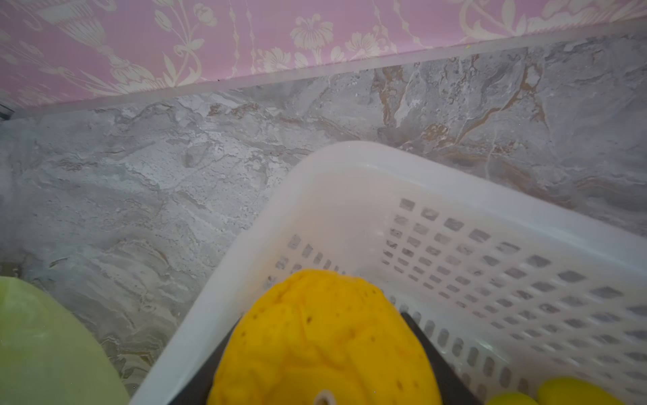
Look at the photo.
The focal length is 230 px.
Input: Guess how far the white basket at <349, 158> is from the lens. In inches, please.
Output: about 4.2 inches
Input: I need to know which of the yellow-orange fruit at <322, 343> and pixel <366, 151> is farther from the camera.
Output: pixel <366, 151>
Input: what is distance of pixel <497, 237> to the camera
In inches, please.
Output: about 3.9 inches
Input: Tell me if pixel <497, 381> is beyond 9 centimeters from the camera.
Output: yes
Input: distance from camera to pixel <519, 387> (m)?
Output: about 0.139 meters
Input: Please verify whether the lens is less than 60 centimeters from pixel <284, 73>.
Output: yes
